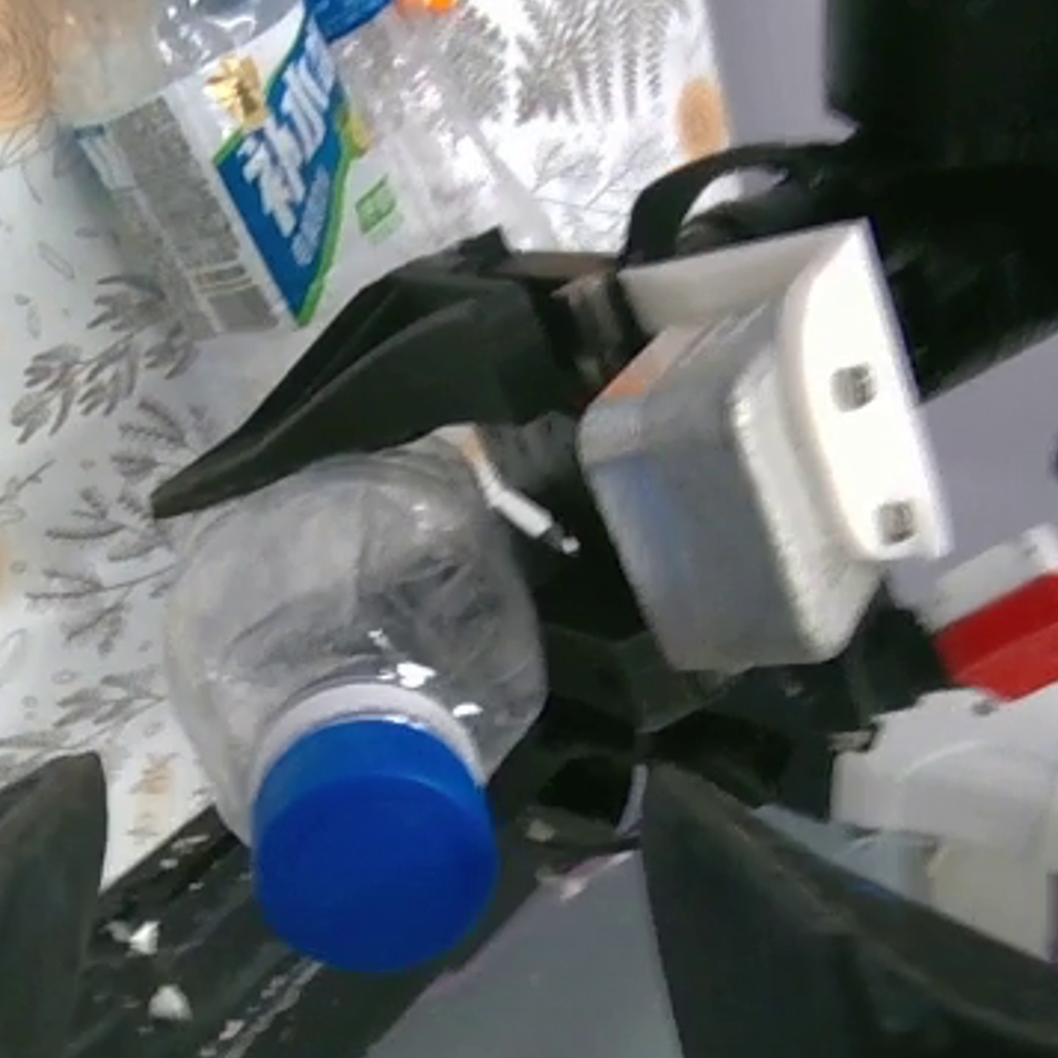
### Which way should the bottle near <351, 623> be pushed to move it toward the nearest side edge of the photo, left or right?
Left

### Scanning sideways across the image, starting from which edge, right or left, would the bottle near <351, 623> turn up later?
Right

